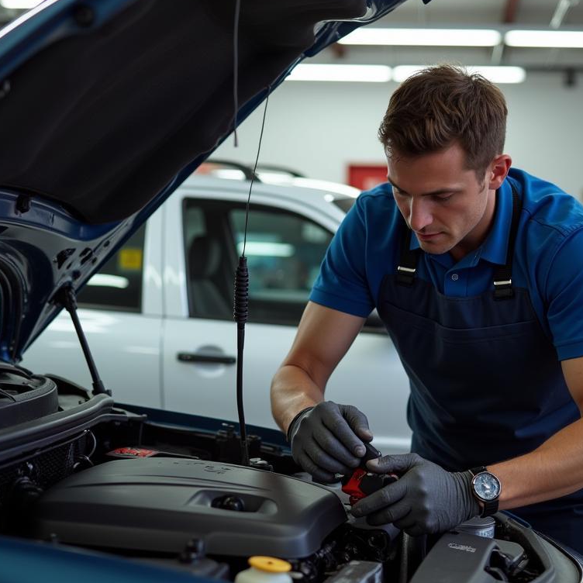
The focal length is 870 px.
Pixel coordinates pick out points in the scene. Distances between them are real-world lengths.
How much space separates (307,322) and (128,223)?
482 mm

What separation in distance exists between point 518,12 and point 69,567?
35.4 ft

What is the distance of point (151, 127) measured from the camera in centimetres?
172

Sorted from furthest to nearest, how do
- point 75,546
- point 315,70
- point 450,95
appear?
point 315,70 > point 450,95 > point 75,546

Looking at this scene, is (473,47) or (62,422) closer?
(62,422)

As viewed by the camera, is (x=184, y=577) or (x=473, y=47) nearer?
(x=184, y=577)

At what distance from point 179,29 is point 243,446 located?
2.83 ft

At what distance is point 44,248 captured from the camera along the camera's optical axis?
1.86 metres

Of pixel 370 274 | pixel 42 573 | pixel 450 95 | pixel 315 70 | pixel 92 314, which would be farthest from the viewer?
pixel 315 70

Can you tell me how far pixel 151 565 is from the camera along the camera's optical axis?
42.5 inches

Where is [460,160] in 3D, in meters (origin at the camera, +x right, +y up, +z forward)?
(0.32, 0.25, 1.67)

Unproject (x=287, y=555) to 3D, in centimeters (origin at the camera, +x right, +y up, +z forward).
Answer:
(-1, -39, 126)

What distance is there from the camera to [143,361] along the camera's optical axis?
329 centimetres

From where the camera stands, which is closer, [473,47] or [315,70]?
[315,70]

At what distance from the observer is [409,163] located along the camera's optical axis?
167cm

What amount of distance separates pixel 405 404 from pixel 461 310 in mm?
1431

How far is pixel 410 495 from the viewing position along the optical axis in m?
1.43

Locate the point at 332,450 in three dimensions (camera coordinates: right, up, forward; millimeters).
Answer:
(76, -293, 1587)

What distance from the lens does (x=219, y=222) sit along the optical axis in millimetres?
3669

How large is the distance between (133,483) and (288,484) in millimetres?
261

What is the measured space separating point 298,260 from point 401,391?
98cm

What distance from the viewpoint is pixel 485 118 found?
169 centimetres

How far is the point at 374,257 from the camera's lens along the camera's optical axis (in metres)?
1.99
